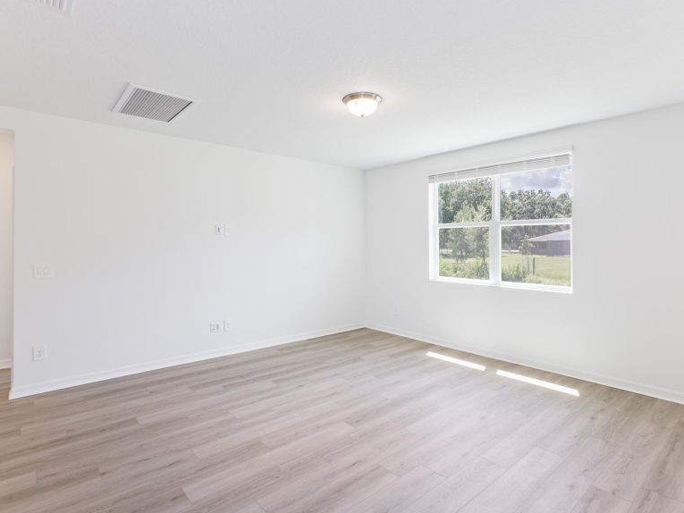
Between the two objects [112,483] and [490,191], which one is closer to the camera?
[112,483]

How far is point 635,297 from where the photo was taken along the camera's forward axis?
331 cm

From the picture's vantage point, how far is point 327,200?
5.46 m

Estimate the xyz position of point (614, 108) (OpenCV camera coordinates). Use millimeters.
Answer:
(2335, -1267, 3158)

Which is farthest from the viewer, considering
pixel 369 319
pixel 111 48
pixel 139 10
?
pixel 369 319

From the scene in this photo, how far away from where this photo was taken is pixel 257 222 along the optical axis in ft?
15.5

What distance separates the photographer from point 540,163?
3.90 meters

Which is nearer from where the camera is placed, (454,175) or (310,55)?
(310,55)

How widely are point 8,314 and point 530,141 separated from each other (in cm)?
602

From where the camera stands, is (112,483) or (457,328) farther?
(457,328)

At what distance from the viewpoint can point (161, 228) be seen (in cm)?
401

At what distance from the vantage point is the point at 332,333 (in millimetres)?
5476

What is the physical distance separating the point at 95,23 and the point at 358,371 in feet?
11.3

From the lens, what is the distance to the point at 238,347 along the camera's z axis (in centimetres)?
459

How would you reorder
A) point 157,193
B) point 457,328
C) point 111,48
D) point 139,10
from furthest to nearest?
point 457,328 > point 157,193 > point 111,48 > point 139,10

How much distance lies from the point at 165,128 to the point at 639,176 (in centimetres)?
448

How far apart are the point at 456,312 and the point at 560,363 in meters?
1.26

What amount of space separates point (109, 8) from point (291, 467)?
267cm

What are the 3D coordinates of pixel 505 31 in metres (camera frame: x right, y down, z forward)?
(0.90, -1.24, 2.03)

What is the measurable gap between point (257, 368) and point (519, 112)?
3574 millimetres

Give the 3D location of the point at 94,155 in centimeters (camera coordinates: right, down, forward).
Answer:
(-240, -98, 361)

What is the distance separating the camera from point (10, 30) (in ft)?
6.67

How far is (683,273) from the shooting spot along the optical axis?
3064mm
